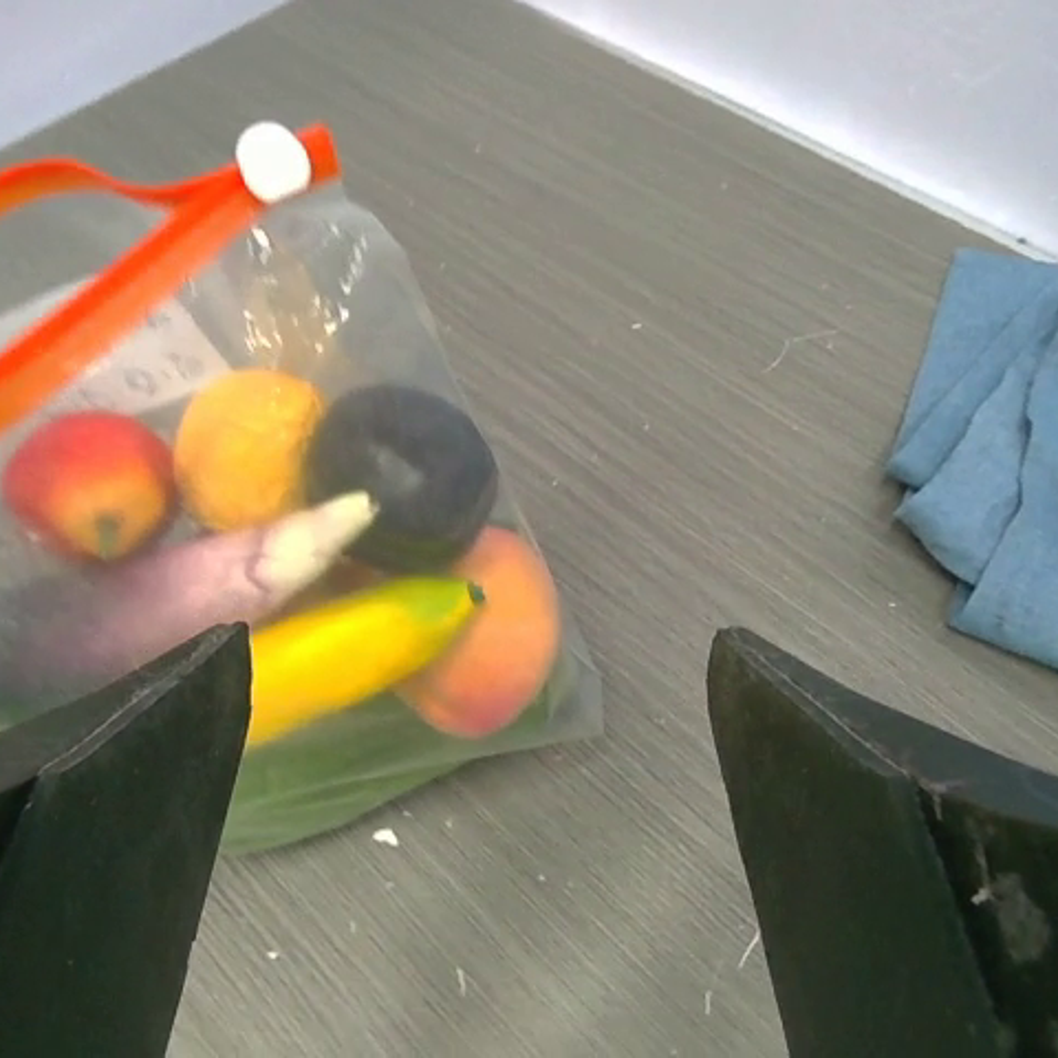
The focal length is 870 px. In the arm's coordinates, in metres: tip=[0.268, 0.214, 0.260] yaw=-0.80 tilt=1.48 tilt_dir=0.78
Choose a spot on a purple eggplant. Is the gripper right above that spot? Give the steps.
Purple eggplant: pixel (188, 585)
Going straight down, the gripper lands at: (505, 924)
Error right in the image ≈ -0.081 m
Error up in the image ≈ 0.052 m
Image right, in the arm's axes = (cos(yaw), sin(yaw)) = (cos(-0.80), sin(-0.80)) = (0.697, -0.717)
Image up, in the arm's axes = (-sin(yaw), cos(yaw)) = (0.717, 0.697)
Move = error right * image right + error up * image up = -0.081 * (0.697, -0.717) + 0.052 * (0.717, 0.697) = (-0.019, 0.094) m
Goal = tip + move = (0.268, 0.214) + (-0.019, 0.094) = (0.249, 0.308) m
Length of the move = sqrt((-0.019)^2 + 0.094^2) = 0.096 m
Lined up (within 0.02 m)? 0.096 >= 0.02, so no
